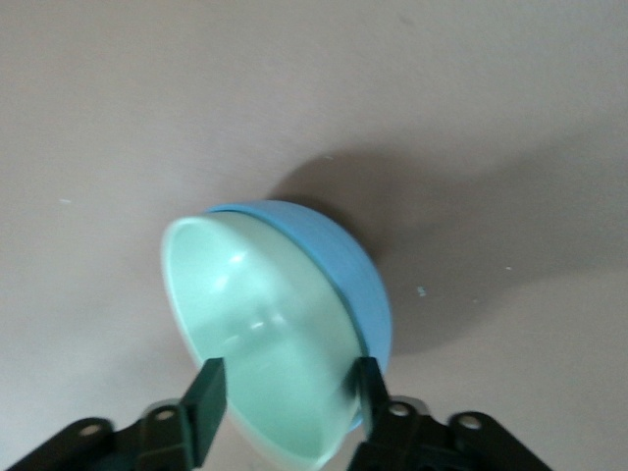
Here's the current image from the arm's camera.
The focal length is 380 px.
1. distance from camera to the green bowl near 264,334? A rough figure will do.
8 inches.
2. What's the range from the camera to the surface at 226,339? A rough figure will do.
8 inches.
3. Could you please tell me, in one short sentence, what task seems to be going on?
The robot seems to be handling a mint green bowl and a blue bowl that are together.
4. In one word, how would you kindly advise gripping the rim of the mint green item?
Gently
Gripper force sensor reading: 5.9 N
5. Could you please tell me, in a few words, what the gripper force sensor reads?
It reads 5.9 N.
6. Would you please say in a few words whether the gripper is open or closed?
It is open.
